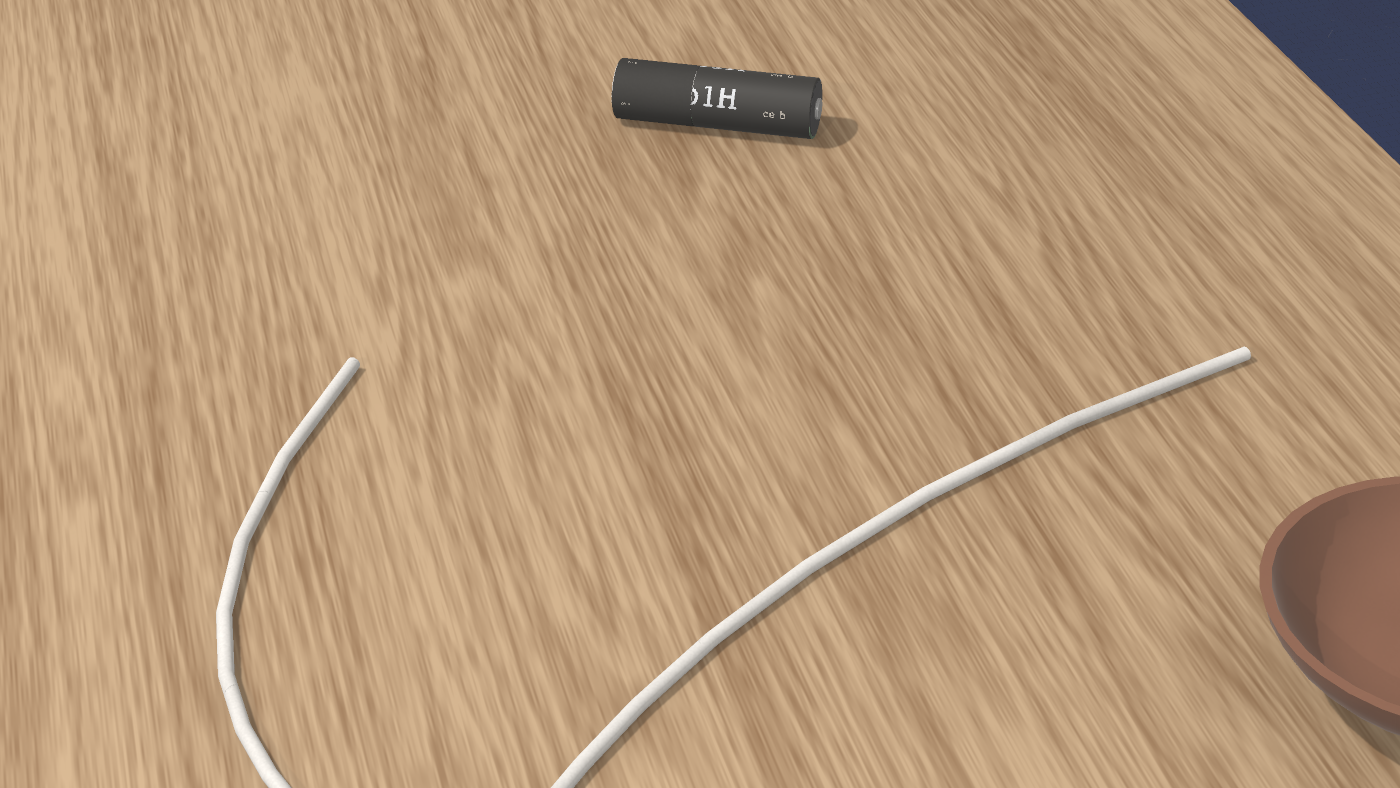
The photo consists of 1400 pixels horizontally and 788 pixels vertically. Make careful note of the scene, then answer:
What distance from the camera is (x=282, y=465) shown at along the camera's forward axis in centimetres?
65.6

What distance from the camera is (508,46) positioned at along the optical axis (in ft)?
2.834

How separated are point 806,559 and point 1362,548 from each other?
0.143 meters

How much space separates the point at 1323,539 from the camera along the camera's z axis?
0.599 metres

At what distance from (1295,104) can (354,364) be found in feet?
1.129

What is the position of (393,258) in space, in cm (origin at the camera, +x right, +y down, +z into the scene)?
(-9.8, -4.3, 74.8)

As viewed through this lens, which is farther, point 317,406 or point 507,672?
point 317,406

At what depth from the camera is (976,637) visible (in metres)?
0.596

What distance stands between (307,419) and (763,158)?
7.90 inches

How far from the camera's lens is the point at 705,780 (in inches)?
21.97

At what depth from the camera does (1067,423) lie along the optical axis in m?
0.663

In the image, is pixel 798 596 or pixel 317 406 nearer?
pixel 798 596

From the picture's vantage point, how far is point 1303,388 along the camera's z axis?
0.679 metres

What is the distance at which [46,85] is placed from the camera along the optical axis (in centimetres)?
84.8

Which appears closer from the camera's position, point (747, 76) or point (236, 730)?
point (236, 730)

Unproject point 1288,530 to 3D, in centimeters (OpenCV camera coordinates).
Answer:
(14.8, 3.4, 59.0)

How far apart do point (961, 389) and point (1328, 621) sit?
0.137 meters
